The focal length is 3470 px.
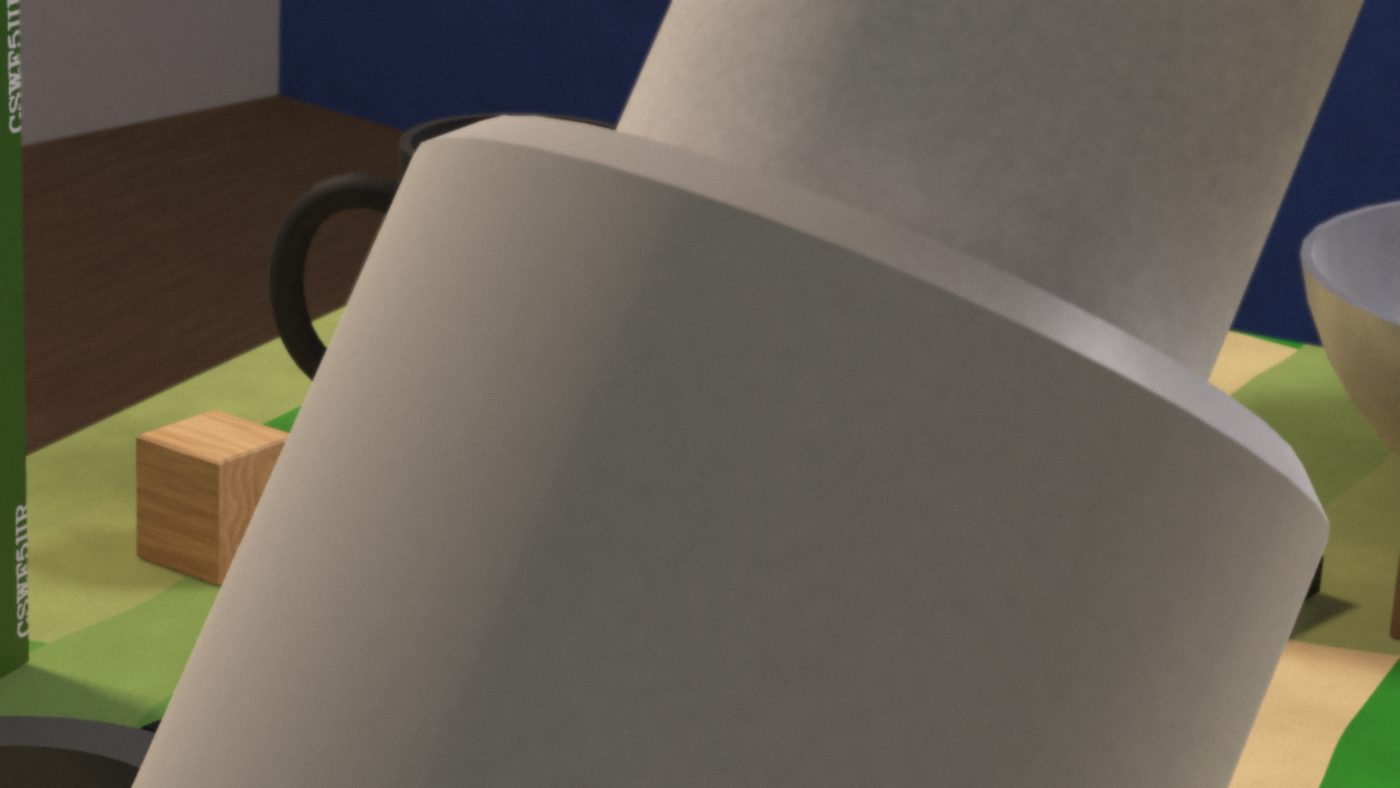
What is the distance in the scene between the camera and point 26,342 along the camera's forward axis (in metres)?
3.89

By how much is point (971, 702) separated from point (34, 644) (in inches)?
26.79

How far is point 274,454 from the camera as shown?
0.90 meters

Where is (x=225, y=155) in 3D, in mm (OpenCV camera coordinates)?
(-641, -322, 4681)

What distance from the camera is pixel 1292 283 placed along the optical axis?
12.892 ft

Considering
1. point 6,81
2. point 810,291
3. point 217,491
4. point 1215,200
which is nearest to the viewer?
point 810,291

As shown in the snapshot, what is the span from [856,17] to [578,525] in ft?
0.13

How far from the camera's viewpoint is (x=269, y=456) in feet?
2.95

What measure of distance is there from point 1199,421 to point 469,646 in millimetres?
45

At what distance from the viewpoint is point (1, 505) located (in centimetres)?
82.0

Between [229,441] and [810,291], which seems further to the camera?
[229,441]

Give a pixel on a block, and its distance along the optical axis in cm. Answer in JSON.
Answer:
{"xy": [201, 490], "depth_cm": 89.1}

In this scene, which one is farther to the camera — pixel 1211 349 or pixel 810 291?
pixel 1211 349

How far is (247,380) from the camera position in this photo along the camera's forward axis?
3.453ft

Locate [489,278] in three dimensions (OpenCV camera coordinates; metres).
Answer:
(-0.013, -0.007, 0.209)

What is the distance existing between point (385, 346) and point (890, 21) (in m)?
0.04

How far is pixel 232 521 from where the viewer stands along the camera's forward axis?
89.4 centimetres

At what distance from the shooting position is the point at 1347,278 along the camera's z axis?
3.406 ft
